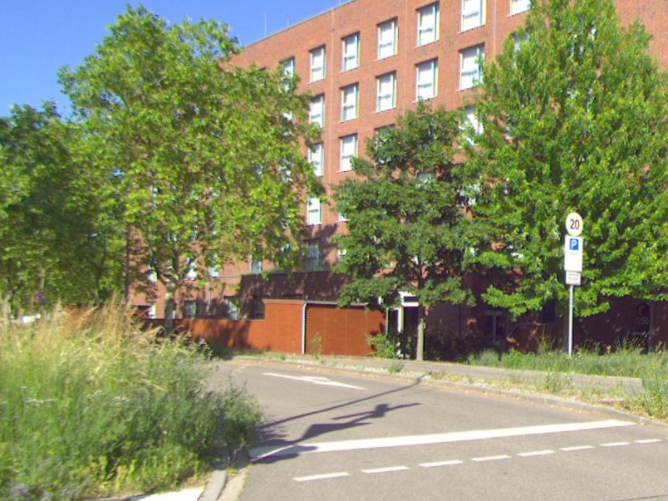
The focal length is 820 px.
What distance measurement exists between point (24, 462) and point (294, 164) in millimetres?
31385

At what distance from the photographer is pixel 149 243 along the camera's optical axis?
3964cm

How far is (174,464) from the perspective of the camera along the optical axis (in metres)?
7.44

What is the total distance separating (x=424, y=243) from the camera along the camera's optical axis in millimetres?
26240

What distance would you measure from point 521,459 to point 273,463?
8.45 feet

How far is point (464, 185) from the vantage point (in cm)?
2825

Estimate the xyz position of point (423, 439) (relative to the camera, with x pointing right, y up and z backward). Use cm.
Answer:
(103, -211, -940)

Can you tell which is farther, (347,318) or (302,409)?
(347,318)

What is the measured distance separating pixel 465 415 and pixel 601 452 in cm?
296

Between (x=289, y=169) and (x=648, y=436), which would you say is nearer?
(x=648, y=436)

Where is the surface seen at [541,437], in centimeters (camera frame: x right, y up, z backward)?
(254, -220, -975)

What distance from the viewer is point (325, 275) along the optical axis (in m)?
46.9

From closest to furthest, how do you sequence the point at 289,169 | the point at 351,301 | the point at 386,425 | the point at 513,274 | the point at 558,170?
the point at 386,425, the point at 558,170, the point at 351,301, the point at 513,274, the point at 289,169

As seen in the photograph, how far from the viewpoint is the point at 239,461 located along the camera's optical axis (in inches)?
319

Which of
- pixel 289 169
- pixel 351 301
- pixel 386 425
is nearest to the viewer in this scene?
pixel 386 425

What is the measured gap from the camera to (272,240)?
121 ft

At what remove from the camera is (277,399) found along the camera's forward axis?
13.5 m

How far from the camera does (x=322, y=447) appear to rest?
28.8 feet

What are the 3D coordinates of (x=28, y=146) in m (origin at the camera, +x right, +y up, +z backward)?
(-12.29, 3.97, -37.25)

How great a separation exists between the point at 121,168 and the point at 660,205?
79.2 ft

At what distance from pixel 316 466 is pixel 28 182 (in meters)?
31.6

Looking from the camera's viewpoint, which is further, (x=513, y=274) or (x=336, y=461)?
(x=513, y=274)

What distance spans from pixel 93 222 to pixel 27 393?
27.9 m
